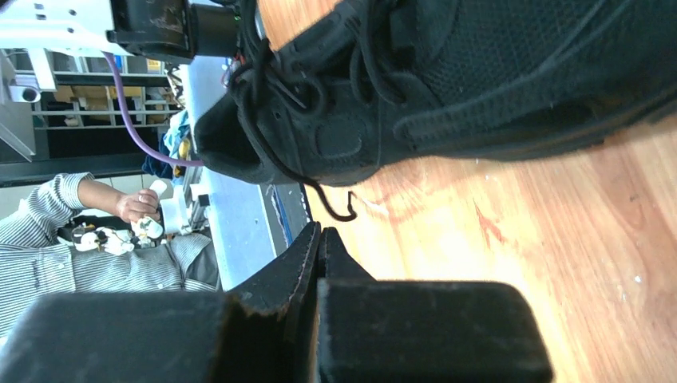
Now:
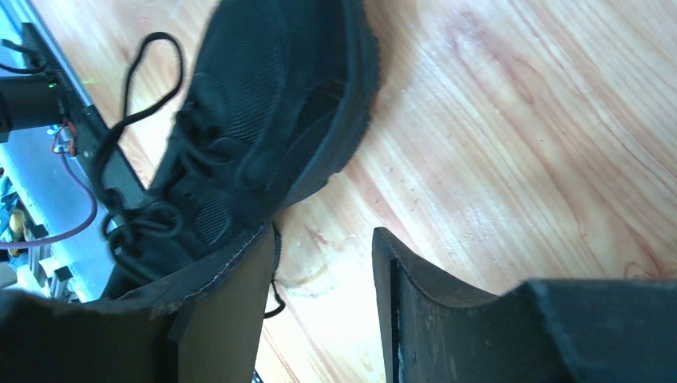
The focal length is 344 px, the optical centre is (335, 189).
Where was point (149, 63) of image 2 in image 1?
out of view
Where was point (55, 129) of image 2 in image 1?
[228, 64]
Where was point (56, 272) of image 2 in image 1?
[199, 197]
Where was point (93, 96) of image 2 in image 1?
[268, 30]
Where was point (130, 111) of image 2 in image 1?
hidden
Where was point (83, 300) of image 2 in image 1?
[213, 230]
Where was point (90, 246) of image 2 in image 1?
[228, 183]
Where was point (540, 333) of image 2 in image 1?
on the gripper
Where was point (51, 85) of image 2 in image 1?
[236, 18]
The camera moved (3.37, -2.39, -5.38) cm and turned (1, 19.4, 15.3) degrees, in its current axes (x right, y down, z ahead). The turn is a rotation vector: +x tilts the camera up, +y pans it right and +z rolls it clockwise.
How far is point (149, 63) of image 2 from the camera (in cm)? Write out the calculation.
In image 1: out of view, so can't triangulate
Estimated depth ≈ 31.0 cm
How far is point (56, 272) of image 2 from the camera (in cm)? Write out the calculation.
In image 1: (199, 197)
Lens distortion: small
With the camera's turn undone = (199, 197) rotated by (-1, -19.4, -15.3) degrees = (48, 267)
Parallax in x = 48 - 56 = -8 px, too small to triangulate
Estimated depth ≈ 74.2 cm
